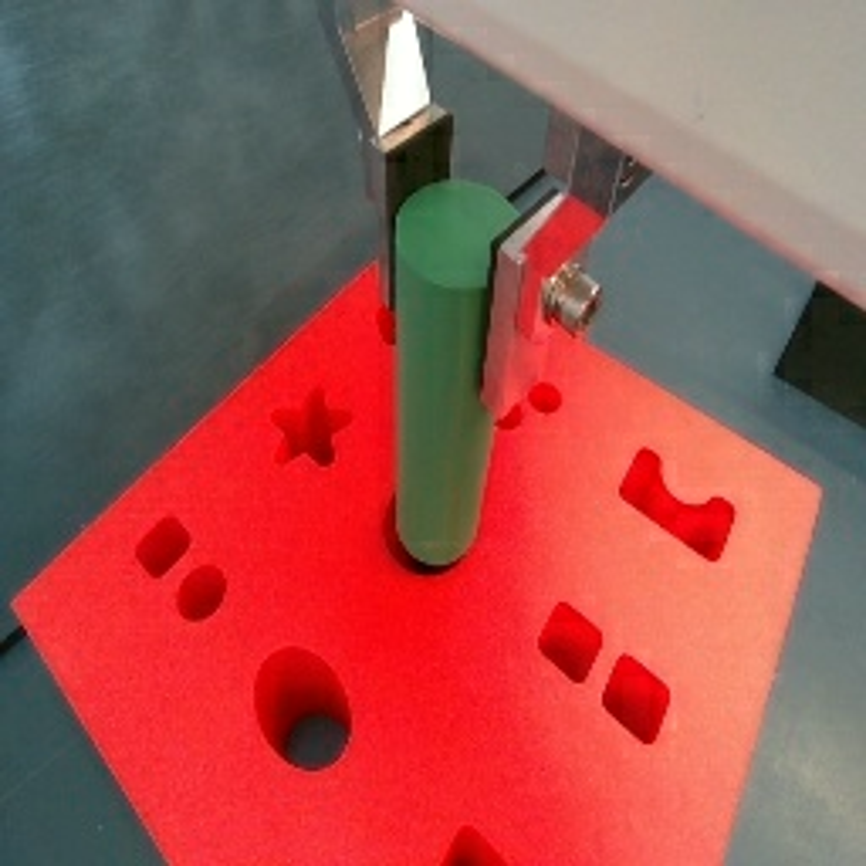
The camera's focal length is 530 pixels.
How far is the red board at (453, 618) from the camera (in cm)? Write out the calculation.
Actual span ≈ 25.1 cm
Edges: (101, 518), (762, 707)
Span in the image = sqrt((762 - 101)^2 + (707 - 518)^2) = 687 px
Depth = focal length * actual span / span in the image = 530 * 25.1 / 687 = 19.4 cm
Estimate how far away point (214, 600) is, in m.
0.211
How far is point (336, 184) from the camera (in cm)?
33.3
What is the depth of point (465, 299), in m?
0.121
